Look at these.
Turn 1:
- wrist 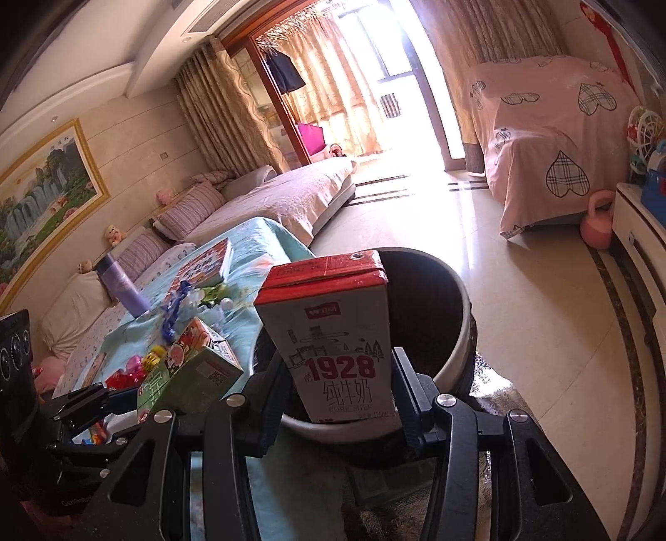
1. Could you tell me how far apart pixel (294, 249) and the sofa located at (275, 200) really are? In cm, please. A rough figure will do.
73 centimetres.
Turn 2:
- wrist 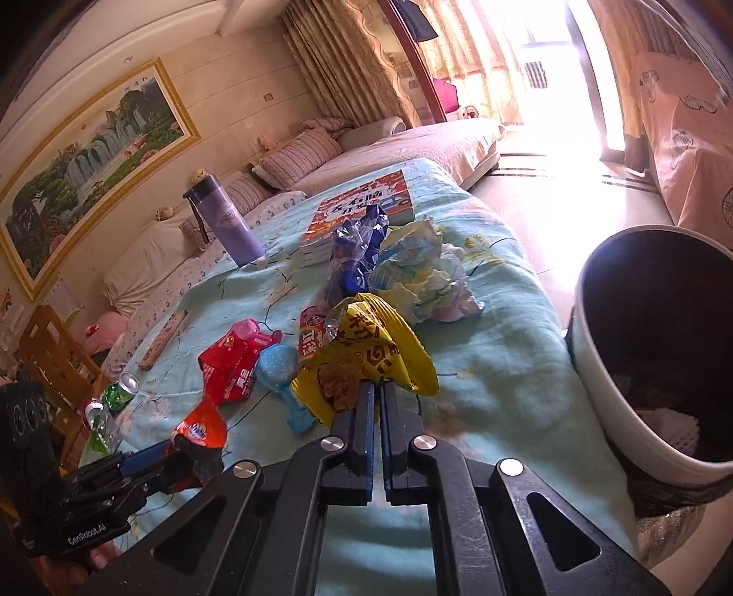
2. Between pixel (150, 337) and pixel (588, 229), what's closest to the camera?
Pixel (150, 337).
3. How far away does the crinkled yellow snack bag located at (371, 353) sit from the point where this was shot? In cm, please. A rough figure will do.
13 centimetres.
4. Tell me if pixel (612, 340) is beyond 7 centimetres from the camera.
Yes.
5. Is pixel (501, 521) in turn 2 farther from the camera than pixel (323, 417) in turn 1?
No.
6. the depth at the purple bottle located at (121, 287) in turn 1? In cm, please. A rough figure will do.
48 centimetres.
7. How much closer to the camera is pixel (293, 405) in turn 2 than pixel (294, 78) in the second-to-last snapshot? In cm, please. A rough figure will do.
228 centimetres.
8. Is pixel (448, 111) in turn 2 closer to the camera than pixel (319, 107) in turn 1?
Yes.
